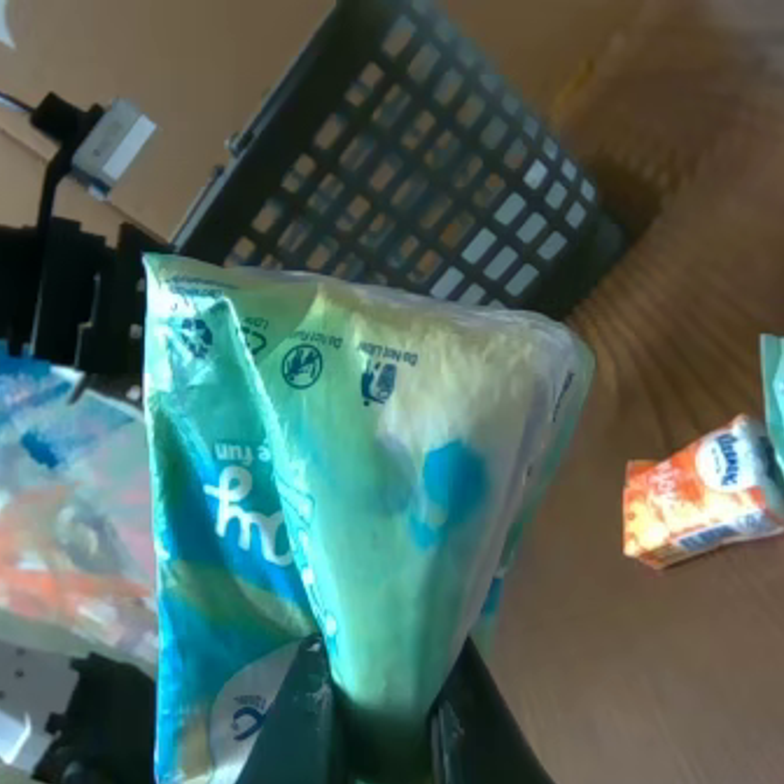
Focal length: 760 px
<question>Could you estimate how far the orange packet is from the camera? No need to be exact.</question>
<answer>34 centimeters</answer>
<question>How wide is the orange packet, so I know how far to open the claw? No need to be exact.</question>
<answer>5 centimeters</answer>
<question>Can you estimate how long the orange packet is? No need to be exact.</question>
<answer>7 centimeters</answer>
